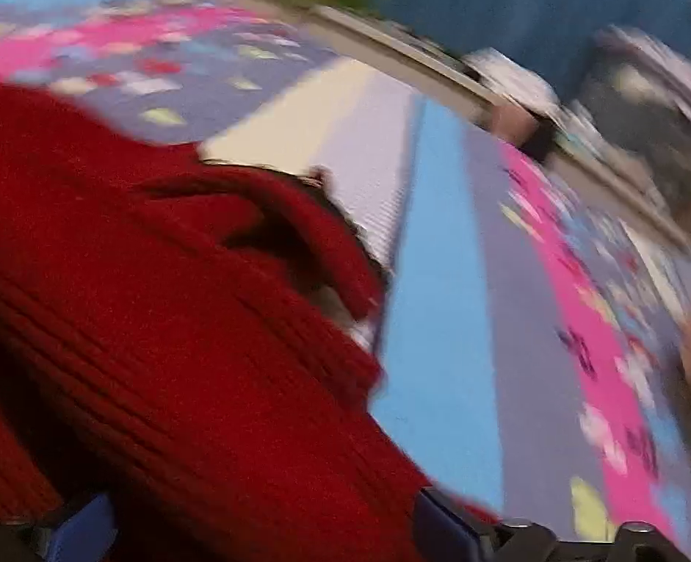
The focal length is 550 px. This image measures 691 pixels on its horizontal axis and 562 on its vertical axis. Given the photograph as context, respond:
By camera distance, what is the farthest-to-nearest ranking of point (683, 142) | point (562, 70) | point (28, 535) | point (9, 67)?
point (562, 70)
point (683, 142)
point (9, 67)
point (28, 535)

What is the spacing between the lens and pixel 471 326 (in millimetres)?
339

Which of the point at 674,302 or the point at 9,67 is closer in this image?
the point at 9,67

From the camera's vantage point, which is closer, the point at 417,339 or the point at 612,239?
the point at 417,339

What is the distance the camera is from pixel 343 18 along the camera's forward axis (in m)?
1.085

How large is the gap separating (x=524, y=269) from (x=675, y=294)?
38.0 cm

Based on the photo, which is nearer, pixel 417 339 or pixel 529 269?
pixel 417 339

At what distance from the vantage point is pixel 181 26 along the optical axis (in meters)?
0.617

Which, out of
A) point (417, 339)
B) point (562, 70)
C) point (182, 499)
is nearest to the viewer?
point (182, 499)

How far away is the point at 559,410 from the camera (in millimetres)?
315

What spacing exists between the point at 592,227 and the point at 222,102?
1.623 ft

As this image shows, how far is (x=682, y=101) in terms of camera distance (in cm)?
161.5

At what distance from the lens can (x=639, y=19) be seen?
194.1 centimetres

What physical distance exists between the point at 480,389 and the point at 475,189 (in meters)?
0.308

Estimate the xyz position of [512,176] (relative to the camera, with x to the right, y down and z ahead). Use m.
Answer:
(0.212, -0.135, 0.669)

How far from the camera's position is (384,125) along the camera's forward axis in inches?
23.14

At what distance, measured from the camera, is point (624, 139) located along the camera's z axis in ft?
5.614

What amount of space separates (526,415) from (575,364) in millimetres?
102

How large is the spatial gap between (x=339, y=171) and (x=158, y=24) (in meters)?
0.349

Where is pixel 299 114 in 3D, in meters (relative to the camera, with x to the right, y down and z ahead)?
(-0.039, -0.157, 0.503)

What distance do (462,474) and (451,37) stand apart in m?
2.304

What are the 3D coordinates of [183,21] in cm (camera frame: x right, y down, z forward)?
(-19.6, -34.5, 63.9)

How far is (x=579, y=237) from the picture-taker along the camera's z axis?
0.614 metres
